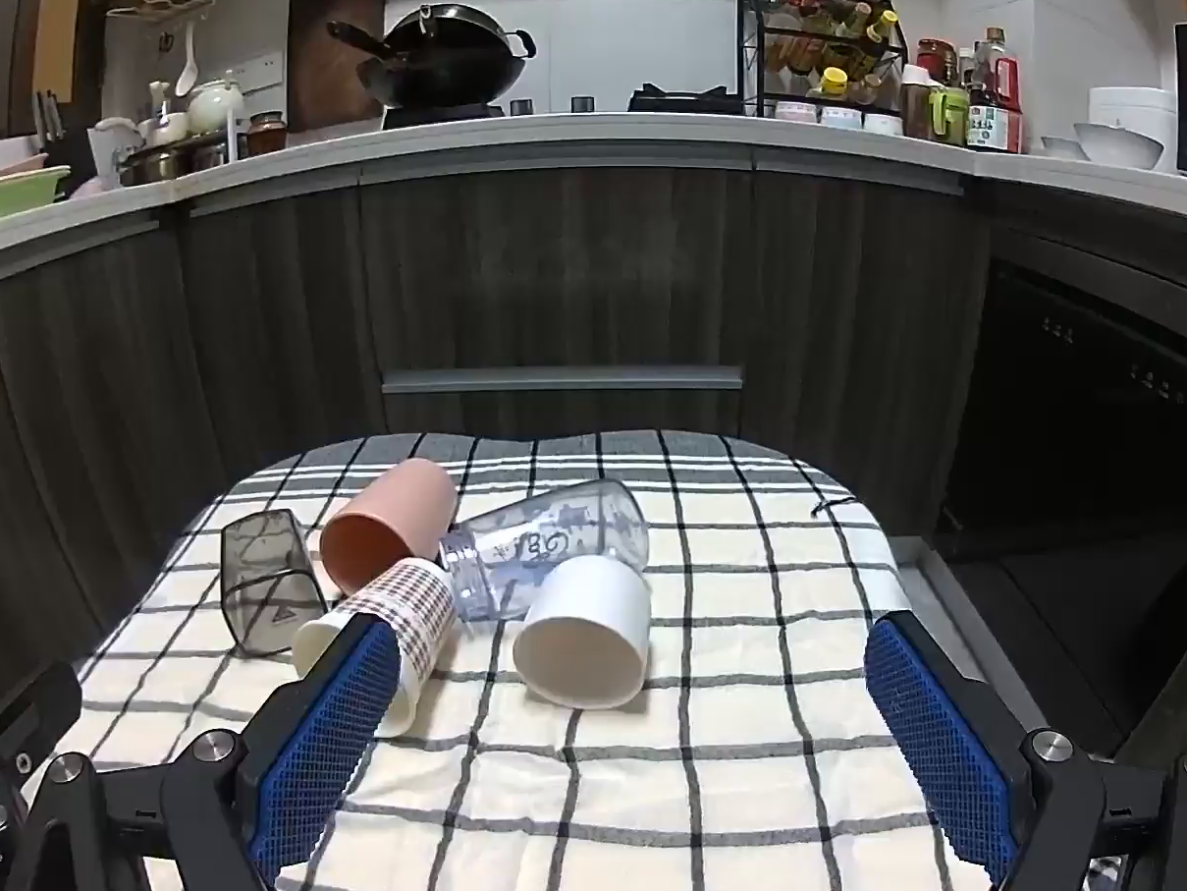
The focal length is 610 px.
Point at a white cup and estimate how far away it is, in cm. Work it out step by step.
Position in the image: (581, 645)
Opposite edges: (519, 627), (648, 635)
Size in pixels = √((648 - 519)² + (635 - 627)²) = 129 px
Real size ≈ 6.4 cm
Depth = focal length · real size / size in pixels = 610 · 6.4 / 129 = 30.3 cm
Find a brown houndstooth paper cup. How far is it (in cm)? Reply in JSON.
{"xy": [412, 597], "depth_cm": 30.9}
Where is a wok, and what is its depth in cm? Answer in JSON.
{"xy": [445, 56], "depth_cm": 86.2}
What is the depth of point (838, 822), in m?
0.23
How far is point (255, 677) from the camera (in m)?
0.30
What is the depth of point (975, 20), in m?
0.89
